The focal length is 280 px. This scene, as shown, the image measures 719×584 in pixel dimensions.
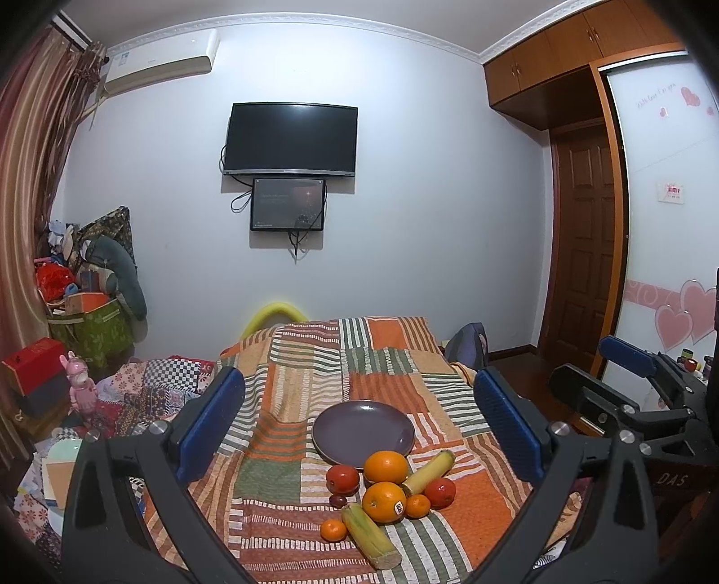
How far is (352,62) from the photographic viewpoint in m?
1.336

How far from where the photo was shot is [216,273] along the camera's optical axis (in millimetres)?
1416

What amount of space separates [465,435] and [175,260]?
160.4 centimetres

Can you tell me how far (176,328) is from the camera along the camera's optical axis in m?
1.401

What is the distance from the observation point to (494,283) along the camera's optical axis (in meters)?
1.909

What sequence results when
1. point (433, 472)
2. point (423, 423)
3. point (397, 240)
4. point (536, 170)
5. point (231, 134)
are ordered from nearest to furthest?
1. point (433, 472)
2. point (423, 423)
3. point (231, 134)
4. point (397, 240)
5. point (536, 170)

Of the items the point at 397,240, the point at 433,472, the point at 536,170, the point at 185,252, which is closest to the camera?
the point at 433,472

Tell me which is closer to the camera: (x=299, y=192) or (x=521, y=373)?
(x=299, y=192)

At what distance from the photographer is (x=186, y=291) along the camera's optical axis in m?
1.381

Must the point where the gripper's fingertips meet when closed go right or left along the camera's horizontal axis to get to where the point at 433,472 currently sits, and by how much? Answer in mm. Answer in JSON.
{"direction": "right", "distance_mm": 115}

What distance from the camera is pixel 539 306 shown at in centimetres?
207.7

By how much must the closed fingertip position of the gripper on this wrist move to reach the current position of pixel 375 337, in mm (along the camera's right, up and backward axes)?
(49, -118, -758)

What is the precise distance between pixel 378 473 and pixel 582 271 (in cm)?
214.7

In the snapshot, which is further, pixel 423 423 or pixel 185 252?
pixel 185 252

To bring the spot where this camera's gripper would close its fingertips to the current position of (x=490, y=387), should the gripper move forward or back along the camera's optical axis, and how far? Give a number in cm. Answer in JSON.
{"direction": "back", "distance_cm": 2.9}

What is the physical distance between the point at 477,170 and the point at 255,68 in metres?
1.639

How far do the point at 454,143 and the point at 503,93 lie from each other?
2.052ft

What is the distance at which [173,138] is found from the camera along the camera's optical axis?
1.174 metres

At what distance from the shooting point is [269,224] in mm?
1370

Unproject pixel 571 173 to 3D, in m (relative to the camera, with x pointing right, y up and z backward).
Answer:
(1.705, 0.941, -1.592)

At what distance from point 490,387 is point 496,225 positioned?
6.627 feet

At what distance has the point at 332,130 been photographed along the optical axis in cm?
135.0

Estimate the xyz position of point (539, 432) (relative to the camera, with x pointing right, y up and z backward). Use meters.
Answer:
(0.058, -0.046, -0.067)

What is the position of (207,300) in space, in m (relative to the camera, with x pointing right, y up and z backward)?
(-0.881, -0.060, -1.427)

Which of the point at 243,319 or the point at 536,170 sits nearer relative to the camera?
the point at 243,319

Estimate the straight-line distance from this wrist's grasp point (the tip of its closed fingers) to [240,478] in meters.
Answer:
0.393

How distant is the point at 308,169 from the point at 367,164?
364 millimetres
